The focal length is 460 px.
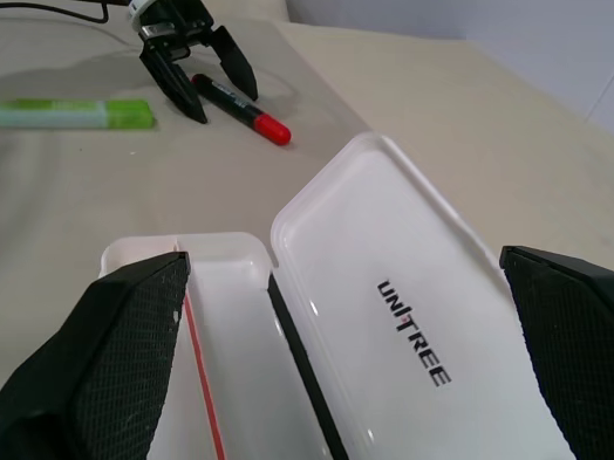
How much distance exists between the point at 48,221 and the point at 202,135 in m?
0.143

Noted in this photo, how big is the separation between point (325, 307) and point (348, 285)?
0.053 feet

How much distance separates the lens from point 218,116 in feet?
1.278

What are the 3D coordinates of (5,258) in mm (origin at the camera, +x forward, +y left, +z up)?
(221, 145, -14)

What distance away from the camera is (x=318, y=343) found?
20.5cm

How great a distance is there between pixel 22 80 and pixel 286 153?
8.54 inches

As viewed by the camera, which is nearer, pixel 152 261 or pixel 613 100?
pixel 152 261

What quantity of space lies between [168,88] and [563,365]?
361mm

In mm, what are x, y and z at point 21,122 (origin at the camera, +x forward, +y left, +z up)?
(310, 193, 73)

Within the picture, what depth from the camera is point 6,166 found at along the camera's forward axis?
27.5 centimetres

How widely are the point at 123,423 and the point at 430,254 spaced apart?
13.4 centimetres

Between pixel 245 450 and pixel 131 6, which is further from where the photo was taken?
pixel 131 6

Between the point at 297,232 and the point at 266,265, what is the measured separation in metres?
0.029

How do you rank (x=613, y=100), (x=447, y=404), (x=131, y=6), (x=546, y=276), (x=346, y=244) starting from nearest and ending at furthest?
(x=546, y=276)
(x=447, y=404)
(x=346, y=244)
(x=131, y=6)
(x=613, y=100)

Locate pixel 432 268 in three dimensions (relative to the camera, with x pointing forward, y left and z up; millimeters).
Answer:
(174, -48, -15)

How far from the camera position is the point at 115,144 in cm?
32.1

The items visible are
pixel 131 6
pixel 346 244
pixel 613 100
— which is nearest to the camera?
pixel 346 244

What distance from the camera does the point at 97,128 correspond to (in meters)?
0.330

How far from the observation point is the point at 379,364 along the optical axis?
0.178 meters

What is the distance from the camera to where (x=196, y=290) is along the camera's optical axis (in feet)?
0.759

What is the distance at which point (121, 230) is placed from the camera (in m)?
0.254

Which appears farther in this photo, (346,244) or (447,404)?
(346,244)

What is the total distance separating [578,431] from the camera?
0.073 m
